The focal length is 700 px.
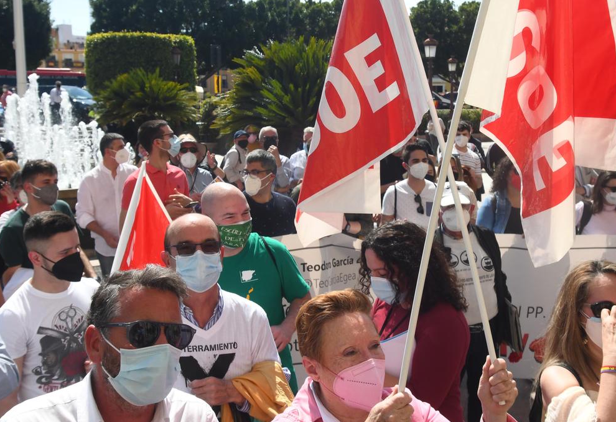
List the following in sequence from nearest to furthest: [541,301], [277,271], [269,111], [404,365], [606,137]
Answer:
[404,365]
[606,137]
[277,271]
[541,301]
[269,111]

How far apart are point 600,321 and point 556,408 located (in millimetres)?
336

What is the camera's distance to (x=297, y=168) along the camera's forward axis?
10217 mm

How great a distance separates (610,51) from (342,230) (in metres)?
2.69

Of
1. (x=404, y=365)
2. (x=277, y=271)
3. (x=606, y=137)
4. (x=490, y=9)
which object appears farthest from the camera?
(x=277, y=271)

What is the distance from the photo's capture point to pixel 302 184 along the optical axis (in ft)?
10.9

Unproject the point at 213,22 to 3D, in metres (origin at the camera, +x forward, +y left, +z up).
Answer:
(66.92, 8.88, 17.96)

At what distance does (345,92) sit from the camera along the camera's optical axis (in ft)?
9.78

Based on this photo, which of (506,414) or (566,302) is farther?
(566,302)

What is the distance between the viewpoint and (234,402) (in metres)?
2.86

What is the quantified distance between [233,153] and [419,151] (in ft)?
18.6

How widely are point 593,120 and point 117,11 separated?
68156 millimetres

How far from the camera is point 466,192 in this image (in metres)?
6.02

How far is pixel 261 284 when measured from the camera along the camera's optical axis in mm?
3571

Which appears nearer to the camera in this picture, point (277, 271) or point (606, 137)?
point (606, 137)

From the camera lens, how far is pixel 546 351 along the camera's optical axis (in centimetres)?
250

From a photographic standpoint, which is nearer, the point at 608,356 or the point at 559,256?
the point at 608,356

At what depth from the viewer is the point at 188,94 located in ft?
61.2

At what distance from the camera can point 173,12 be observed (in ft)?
215

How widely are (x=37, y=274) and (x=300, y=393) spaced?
1677 mm

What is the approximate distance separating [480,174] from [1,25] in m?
51.0

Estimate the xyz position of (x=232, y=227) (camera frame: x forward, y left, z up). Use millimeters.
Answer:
(3493, 365, -76)

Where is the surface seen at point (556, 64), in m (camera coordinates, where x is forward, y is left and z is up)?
(2.57, -0.94, 0.55)
